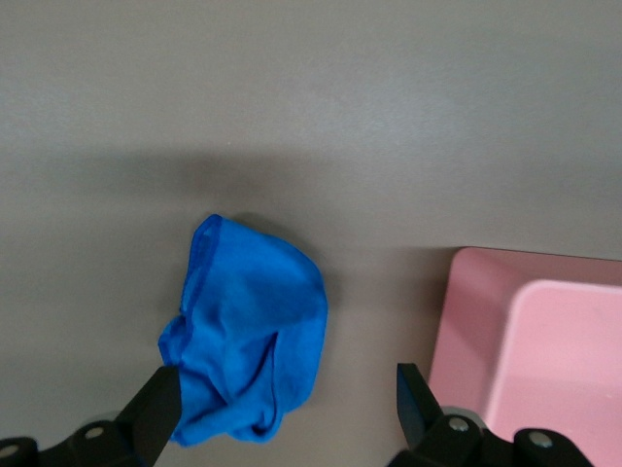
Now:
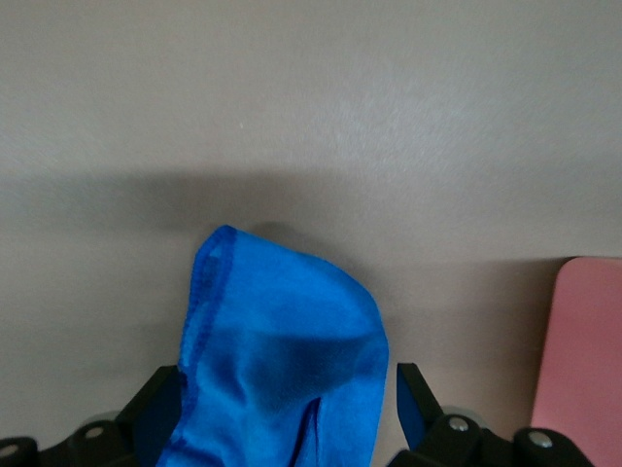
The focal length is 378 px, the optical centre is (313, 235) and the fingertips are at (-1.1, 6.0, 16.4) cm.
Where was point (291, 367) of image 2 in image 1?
[255, 312]
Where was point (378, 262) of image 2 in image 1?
[323, 243]
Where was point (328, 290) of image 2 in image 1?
[284, 261]
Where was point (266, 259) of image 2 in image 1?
[242, 238]
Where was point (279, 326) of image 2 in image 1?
[250, 285]
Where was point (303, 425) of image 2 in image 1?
[265, 354]
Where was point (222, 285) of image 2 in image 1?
[211, 255]
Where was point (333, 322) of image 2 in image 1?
[287, 284]
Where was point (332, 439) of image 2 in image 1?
[286, 367]
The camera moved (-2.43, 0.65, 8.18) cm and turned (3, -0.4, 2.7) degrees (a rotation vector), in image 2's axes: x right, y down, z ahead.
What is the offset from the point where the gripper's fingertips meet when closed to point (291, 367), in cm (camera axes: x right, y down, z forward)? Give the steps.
Match in image 1: (255, 312)
Lens distortion: small
With the camera's turn undone = (255, 312) rotated by (-3, 0.4, -2.7) degrees = (261, 335)
Shift in y = 335 - 367 = -32 px
Pixels from centre = 335 - 235 = 100 px
Depth = (focal length · move down - pixels from centre · move ahead) / shift = (378 · 0.65 - 100 · 8.18) / (-32) = (245.7 - 818) / (-32) = -572.3 / (-32) = 17.9 cm
Right of the camera = (x - centre x) · depth / focal length = (291 - 313) · 17.9 / 378 = -1.0 cm
Down from the camera = (y - centre y) · depth / focal length = (367 - 235) · 17.9 / 378 = 6.3 cm
From the fingertips = (right, down, depth) - fingertips = (-1.0, 6.3, 17.9) - (-1.1, 6.0, 16.4) = (0.1, 0.3, 1.5) cm
Between the fingers? maybe
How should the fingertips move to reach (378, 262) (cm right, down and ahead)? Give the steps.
Match in image 1: (323, 243)
Lens distortion: small
With the camera's turn undone = (323, 243) rotated by (-3, 0.4, -2.7) degrees = (327, 262)
Shift in x = 327 - 378 = -51 px
Pixels from centre = 327 - 313 = 14 px
Depth = (focal length · move right - pixels from centre · move ahead) / shift = (378 · (-2.43) - 14 · 8.18) / (-51) = (-918.54 - 114.52) / (-51) = -1033.06 / (-51) = 20.3 cm
Right of the camera = (x - centre x) · depth / focal length = (378 - 313) · 20.3 / 378 = 3.5 cm
Down from the camera = (y - centre y) · depth / focal length = (262 - 235) · 20.3 / 378 = 1.4 cm
From the fingertips = (right, down, depth) - fingertips = (3.5, 1.4, 20.3) - (-1.1, 6.0, 16.4) = (4.6, -4.6, 3.9) cm
Between the fingers? no
